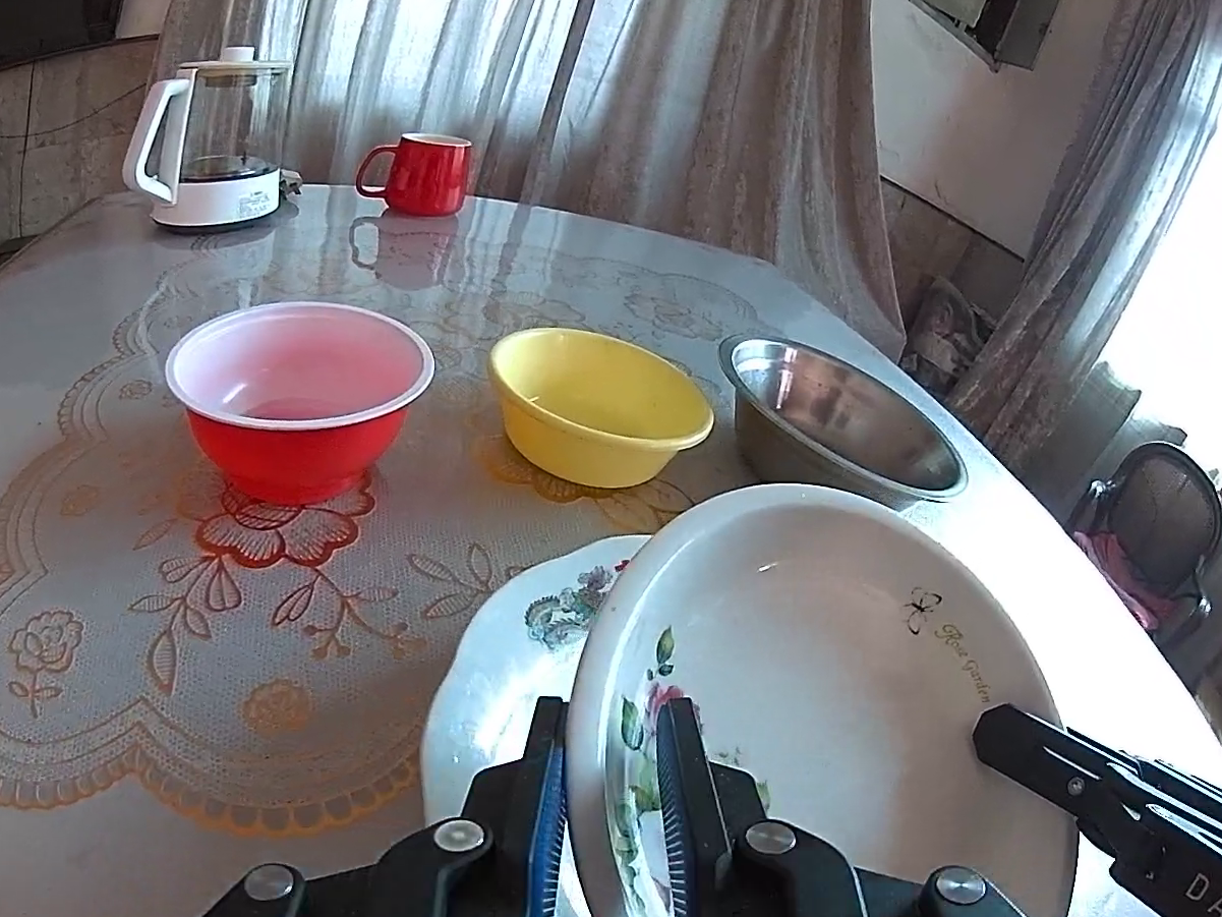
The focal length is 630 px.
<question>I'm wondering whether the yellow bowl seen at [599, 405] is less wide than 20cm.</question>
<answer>yes</answer>
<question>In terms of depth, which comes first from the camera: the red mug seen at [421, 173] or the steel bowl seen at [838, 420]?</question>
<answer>the steel bowl</answer>
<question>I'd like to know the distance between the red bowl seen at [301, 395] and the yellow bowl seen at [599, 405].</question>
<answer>~16.4cm</answer>
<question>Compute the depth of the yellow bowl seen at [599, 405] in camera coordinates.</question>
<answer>~35.0cm</answer>
